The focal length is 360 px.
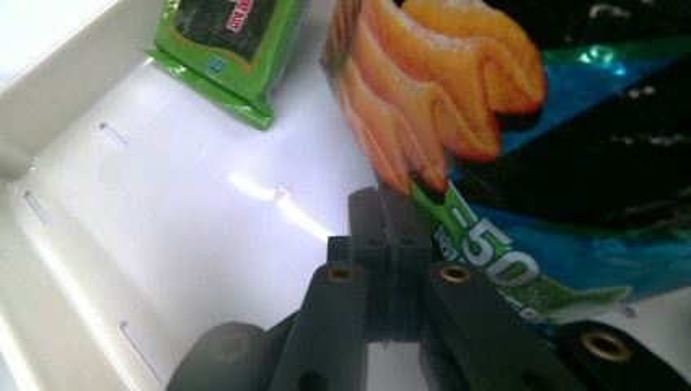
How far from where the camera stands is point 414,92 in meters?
0.079

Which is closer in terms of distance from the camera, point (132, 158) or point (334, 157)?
point (334, 157)

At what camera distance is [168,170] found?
0.185 m

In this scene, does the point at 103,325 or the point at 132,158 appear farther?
the point at 132,158

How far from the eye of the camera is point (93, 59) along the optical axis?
0.700ft

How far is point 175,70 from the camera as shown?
0.683 ft

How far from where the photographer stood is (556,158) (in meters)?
0.074

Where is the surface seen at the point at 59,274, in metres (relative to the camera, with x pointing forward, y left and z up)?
(0.169, 0.137, -0.038)

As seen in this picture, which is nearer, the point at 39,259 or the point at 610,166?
the point at 610,166

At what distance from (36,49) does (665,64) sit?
37.1 cm

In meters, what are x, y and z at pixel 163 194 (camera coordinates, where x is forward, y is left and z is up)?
(0.178, 0.092, 0.000)

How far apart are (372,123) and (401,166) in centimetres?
1.5

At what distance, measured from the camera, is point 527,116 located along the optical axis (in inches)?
2.92

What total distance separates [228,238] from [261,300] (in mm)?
34

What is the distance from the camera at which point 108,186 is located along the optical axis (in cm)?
19.0

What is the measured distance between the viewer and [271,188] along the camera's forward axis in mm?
166

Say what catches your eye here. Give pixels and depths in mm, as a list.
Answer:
- green packet (232, 41): 183 mm
- tray floor (163, 228): 169 mm

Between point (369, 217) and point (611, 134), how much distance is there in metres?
0.053
